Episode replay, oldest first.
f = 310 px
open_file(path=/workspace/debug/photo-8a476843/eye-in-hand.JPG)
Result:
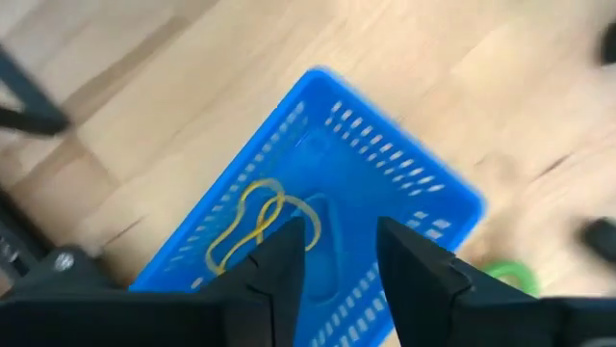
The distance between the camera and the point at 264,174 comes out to 197 millimeters.
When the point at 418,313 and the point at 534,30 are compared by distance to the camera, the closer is the point at 418,313.
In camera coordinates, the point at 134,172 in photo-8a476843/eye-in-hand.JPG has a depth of 207 millimeters.
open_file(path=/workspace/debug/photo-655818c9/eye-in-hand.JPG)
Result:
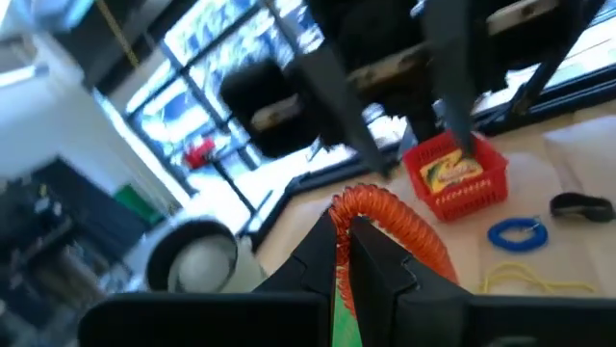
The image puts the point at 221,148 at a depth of 2731 millimeters.
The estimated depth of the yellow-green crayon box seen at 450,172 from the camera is 468 millimeters.
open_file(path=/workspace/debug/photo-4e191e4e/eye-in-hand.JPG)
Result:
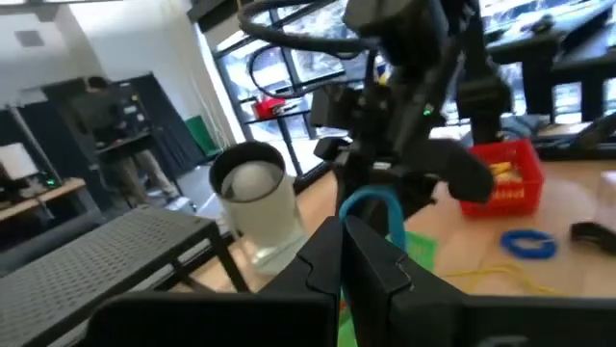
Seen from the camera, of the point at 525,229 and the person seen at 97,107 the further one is the person seen at 97,107.
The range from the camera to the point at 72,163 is 3036 millimeters.
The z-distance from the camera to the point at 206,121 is 4469 millimeters.
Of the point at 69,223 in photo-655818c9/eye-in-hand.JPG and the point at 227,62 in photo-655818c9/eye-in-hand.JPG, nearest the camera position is the point at 69,223 in photo-655818c9/eye-in-hand.JPG.
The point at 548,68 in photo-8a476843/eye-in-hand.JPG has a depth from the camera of 214 millimeters.
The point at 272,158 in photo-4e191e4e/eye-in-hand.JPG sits 459 millimeters from the camera.
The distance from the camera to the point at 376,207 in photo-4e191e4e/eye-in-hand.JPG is 250 millimeters.
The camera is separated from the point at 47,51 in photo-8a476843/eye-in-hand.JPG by 206 millimeters.
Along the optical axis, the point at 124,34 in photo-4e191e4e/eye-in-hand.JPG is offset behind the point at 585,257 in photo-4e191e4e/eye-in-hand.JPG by 3406 millimeters.
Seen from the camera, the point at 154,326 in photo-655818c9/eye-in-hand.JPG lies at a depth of 36 millimeters.
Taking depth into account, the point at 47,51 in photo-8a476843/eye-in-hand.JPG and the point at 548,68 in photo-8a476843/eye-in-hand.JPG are 341 millimeters apart.
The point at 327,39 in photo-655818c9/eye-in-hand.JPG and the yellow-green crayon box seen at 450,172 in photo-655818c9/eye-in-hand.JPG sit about 361 millimeters from each other.
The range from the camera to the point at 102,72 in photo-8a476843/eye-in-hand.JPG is 207 millimeters.
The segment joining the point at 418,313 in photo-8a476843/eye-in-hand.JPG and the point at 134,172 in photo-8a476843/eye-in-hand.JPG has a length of 199 millimeters.
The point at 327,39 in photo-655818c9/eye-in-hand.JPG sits 177 millimeters from the camera.
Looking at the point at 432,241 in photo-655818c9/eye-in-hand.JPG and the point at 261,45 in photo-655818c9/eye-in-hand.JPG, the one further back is the point at 261,45 in photo-655818c9/eye-in-hand.JPG.
